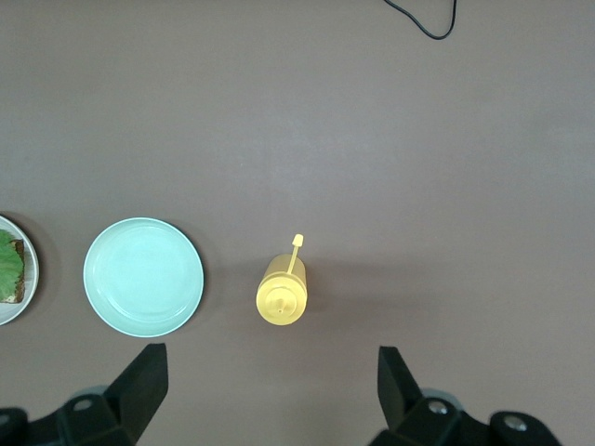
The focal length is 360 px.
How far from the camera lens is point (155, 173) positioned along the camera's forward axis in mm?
595

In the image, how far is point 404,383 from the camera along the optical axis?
11.8 cm

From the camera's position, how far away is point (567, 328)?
60.0 centimetres

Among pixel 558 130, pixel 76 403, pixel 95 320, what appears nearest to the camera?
pixel 76 403

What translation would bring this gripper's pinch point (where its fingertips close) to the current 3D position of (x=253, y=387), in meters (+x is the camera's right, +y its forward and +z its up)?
(-0.070, 0.456, -0.223)

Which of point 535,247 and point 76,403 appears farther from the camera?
point 535,247

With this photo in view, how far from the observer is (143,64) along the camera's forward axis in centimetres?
58.2

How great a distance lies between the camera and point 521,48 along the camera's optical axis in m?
0.566

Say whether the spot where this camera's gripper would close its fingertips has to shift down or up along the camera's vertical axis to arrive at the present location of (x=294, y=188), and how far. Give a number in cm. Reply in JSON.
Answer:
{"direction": "up", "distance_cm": 11.9}

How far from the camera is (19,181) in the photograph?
601mm

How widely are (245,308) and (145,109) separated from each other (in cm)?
37.1

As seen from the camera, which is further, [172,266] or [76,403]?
[172,266]

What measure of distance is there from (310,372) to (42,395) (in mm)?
477

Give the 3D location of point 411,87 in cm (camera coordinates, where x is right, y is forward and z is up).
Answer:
(17.9, 57.4, 22.0)

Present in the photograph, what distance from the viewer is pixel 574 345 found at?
602 millimetres

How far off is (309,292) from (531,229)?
0.381m

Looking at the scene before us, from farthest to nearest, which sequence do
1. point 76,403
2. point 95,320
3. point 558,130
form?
1. point 95,320
2. point 558,130
3. point 76,403

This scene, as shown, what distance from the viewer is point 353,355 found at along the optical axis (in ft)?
2.004

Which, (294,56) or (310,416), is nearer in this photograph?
(294,56)

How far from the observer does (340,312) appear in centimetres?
60.5

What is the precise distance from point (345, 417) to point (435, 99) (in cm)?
55.6

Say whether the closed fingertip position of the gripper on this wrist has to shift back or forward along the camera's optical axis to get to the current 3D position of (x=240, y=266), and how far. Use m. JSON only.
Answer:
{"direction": "forward", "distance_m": 0.439}

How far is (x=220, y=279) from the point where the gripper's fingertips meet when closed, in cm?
46.0

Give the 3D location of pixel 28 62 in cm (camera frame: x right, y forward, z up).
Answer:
(-44.6, 58.6, 26.6)

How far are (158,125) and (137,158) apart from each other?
6.5 cm

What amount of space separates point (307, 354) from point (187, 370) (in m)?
0.210

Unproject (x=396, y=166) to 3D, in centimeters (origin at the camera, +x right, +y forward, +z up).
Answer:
(15.7, 58.4, 9.4)
